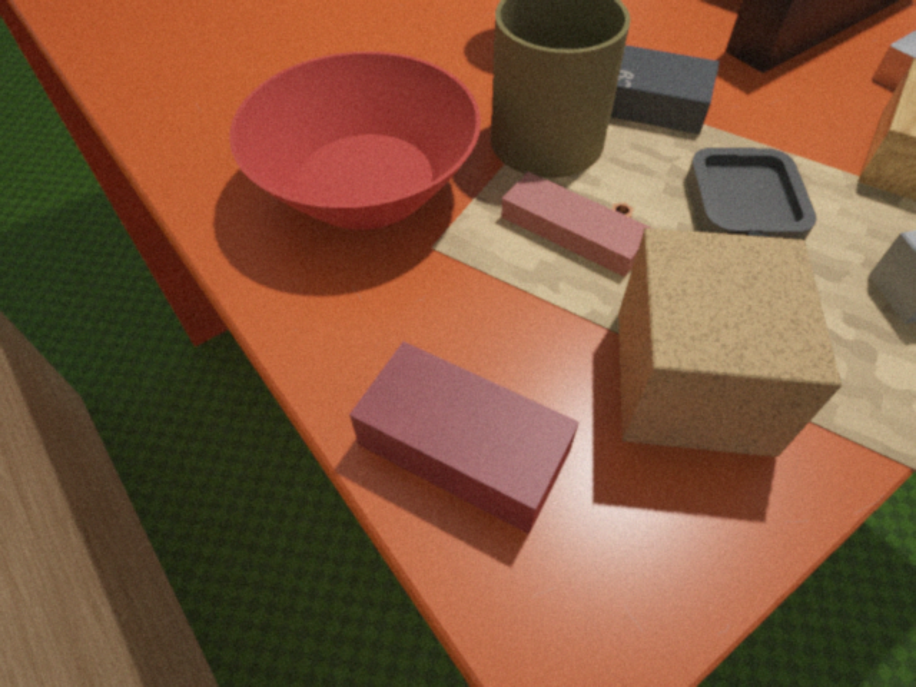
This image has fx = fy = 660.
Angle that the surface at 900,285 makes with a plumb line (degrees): 0
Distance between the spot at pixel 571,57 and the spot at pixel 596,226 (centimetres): 9.4
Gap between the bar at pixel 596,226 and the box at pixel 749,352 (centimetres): 2.7
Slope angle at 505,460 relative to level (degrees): 0
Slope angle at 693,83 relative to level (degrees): 0
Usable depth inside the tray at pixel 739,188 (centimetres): 0.8
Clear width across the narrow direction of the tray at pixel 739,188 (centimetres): 5.0
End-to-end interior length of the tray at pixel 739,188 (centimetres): 6.1
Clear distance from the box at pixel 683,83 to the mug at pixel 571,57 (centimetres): 0.5
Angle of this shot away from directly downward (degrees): 35
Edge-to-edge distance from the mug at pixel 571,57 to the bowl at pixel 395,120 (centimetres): 1.7
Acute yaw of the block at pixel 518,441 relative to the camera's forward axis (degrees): 60
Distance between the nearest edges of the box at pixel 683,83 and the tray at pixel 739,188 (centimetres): 3.3
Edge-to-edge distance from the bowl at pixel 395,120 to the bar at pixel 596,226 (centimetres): 3.3
